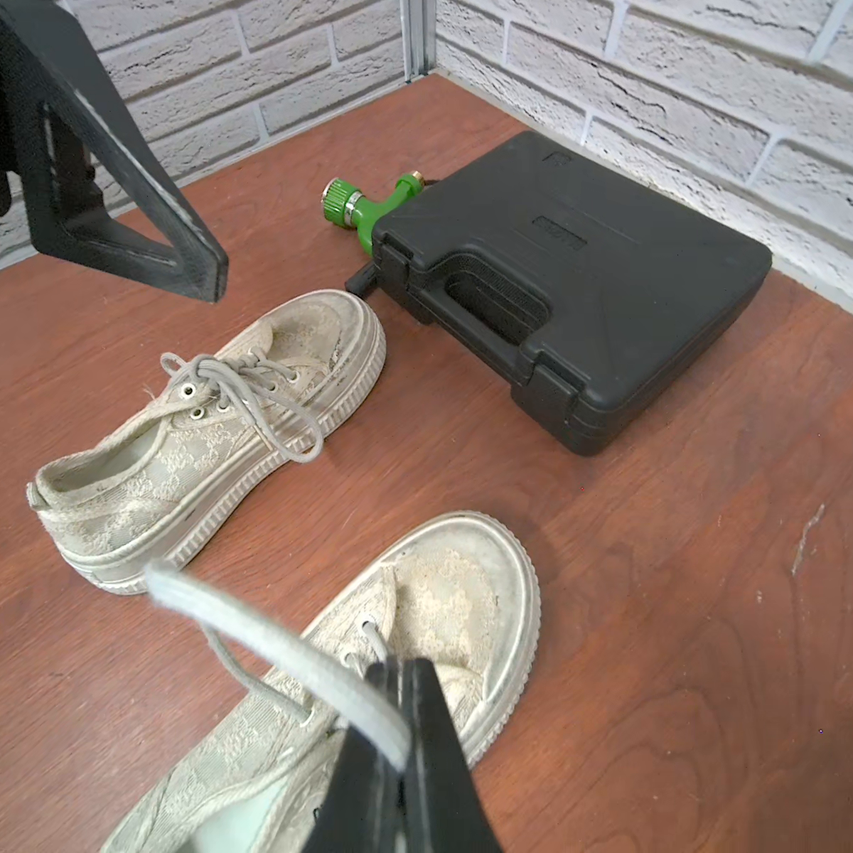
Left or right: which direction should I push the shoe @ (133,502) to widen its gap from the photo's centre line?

left

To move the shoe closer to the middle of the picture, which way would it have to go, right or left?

right

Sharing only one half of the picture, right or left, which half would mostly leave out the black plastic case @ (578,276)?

left

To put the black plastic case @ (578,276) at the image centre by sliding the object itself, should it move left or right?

left

